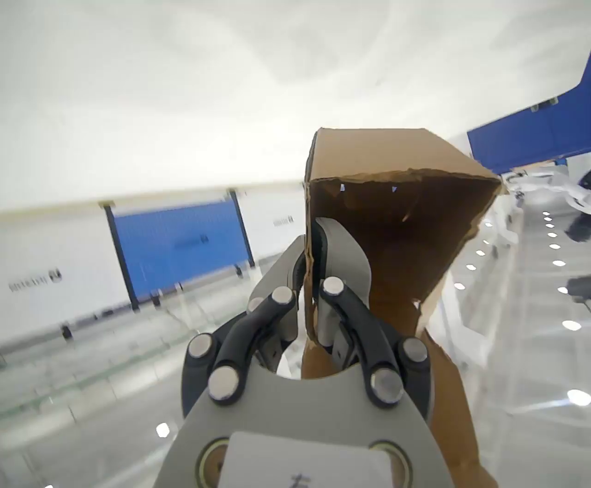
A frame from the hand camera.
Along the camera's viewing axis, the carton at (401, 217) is 6.9 inches out.
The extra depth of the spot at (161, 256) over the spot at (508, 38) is 102.3 inches.
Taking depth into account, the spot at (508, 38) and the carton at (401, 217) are 9.0 inches apart.
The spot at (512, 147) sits 38.6 inches from the camera.
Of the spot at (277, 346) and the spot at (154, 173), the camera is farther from the spot at (154, 173).
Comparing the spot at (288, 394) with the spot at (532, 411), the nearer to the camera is the spot at (288, 394).
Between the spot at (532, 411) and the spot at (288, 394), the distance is 178.4 inches.
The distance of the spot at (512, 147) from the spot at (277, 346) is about 55.0 inches.
